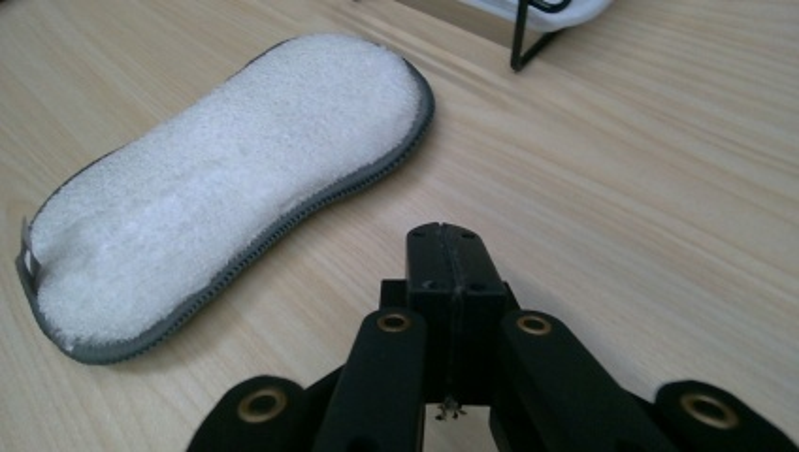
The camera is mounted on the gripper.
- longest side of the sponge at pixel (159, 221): 16.2cm
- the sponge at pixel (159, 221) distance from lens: 14.2cm
